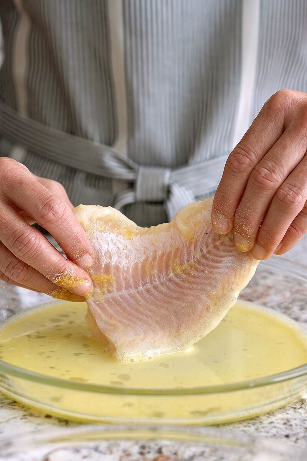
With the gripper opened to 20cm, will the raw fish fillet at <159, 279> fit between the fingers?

Yes.

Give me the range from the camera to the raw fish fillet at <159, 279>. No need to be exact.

52cm.

